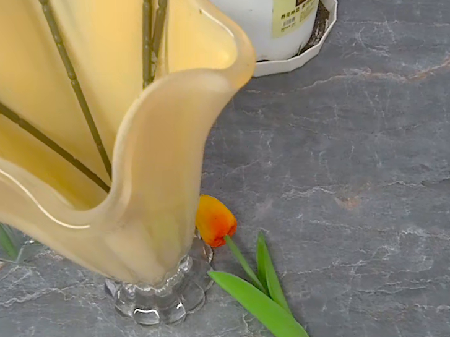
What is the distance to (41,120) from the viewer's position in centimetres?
22.1

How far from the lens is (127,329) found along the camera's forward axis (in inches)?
12.64

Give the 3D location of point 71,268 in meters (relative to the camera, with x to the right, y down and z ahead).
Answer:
(-0.133, 0.082, 0.352)

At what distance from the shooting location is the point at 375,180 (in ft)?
1.270

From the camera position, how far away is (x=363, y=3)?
0.516m

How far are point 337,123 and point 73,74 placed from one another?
0.899ft

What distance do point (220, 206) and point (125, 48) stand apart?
0.161 m

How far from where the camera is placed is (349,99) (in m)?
0.440

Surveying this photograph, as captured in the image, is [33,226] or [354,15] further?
[354,15]

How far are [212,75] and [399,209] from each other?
28.3 cm

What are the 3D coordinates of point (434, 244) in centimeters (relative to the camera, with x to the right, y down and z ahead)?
(17.7, 6.1, 35.0)

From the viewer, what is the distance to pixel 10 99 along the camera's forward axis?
0.207m

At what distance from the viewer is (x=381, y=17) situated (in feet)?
1.649

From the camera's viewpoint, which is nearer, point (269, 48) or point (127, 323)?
point (127, 323)

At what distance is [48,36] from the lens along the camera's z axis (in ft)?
0.715

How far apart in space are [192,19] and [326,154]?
26.5 centimetres

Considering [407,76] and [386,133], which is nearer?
[386,133]

